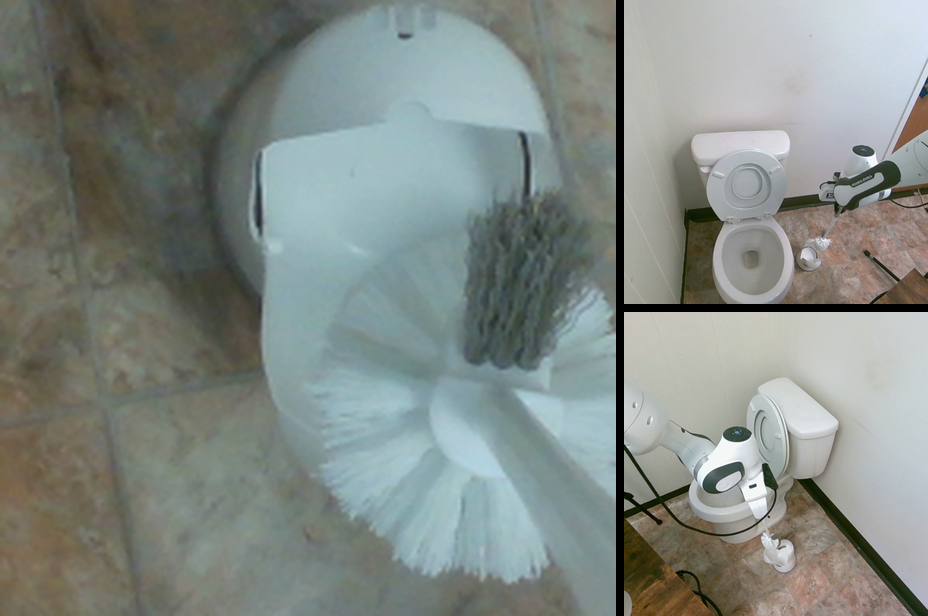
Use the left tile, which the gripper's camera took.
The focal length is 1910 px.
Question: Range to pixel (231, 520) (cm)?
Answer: 75.8 cm

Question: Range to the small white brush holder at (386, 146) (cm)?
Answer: 63.9 cm

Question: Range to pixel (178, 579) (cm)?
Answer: 75.7 cm

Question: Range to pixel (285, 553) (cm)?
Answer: 75.7 cm

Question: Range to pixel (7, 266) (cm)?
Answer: 76.5 cm

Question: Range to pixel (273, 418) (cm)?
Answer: 76.3 cm

